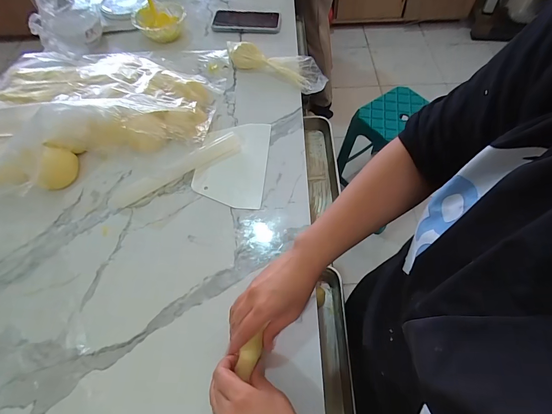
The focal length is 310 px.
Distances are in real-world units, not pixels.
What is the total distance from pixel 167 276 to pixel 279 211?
0.189m

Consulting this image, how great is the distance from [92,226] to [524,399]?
0.543 m

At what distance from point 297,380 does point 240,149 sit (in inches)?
14.56

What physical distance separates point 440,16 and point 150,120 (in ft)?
7.085

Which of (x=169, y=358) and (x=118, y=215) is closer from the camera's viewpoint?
(x=169, y=358)

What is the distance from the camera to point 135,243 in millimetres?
483

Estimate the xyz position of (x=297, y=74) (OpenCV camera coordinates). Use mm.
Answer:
(46, -275, 649)

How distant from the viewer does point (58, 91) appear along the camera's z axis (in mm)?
586

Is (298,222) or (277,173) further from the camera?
(277,173)

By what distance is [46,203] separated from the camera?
50.6 cm

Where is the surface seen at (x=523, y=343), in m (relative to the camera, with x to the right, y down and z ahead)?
(0.131, 0.072, 0.158)

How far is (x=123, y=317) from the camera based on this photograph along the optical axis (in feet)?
1.412

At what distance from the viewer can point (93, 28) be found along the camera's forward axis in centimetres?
69.2

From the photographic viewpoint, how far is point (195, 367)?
40.1cm

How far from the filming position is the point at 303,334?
1.324 feet

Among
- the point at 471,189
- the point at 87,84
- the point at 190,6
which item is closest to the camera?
the point at 471,189

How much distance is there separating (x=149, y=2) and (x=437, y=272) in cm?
85.0

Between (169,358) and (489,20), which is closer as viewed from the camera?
(169,358)

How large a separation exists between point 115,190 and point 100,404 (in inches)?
11.97

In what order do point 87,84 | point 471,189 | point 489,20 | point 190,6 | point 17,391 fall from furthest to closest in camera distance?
point 489,20, point 190,6, point 87,84, point 17,391, point 471,189

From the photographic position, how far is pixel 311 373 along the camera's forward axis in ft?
1.250

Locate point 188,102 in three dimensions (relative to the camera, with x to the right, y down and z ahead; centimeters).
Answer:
(-15.5, -18.7, 57.1)

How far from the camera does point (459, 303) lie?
0.188 metres
